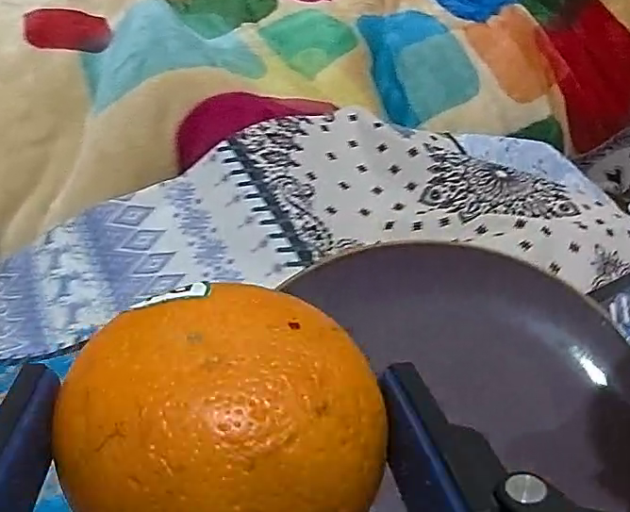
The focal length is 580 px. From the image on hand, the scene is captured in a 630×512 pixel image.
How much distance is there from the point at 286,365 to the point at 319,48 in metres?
0.44

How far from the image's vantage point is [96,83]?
421 millimetres

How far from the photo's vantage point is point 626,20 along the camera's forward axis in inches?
20.60

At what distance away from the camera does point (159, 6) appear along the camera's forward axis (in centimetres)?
47.2

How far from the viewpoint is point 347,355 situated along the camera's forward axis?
0.11 metres

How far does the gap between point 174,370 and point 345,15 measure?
1.611 ft

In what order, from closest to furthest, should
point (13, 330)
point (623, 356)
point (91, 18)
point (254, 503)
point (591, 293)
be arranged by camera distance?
point (254, 503), point (623, 356), point (591, 293), point (13, 330), point (91, 18)

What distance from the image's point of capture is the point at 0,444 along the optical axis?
79 mm

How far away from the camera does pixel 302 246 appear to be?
1.094 ft

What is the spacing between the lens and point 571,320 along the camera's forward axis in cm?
25.0

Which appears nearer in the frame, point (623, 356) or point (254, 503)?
point (254, 503)

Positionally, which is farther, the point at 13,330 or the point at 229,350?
the point at 13,330

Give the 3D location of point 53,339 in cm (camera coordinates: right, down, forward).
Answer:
(-15.3, 5.1, 31.6)

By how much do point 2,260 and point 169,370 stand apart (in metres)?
0.31

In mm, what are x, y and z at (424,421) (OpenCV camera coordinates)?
(20, 29, 98)

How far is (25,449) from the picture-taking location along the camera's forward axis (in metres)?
0.08

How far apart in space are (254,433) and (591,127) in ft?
1.91

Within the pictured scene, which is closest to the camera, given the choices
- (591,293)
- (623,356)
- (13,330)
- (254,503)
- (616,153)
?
(254,503)

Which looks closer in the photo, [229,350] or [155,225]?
[229,350]

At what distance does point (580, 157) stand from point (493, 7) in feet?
0.62

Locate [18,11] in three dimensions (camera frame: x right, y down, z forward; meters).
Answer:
(-0.272, -0.230, 0.457)

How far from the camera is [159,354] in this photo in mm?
96
